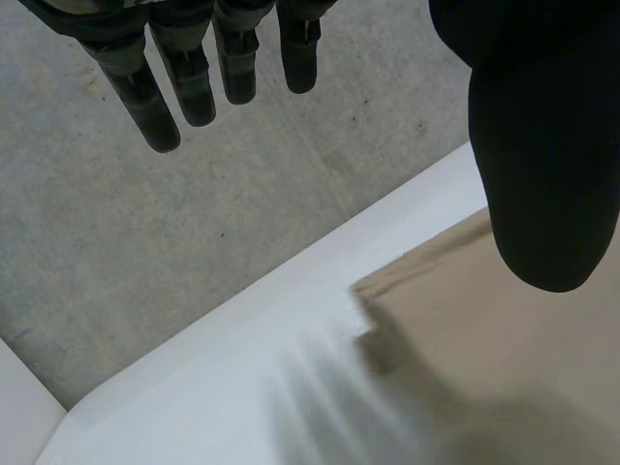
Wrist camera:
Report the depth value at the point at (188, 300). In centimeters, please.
~64.3 cm
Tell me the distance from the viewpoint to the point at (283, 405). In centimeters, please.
~28.9 cm
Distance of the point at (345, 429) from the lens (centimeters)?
~23.3 cm
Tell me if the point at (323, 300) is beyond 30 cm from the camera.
yes
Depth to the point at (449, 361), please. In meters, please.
~0.236 m
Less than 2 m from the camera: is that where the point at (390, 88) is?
yes
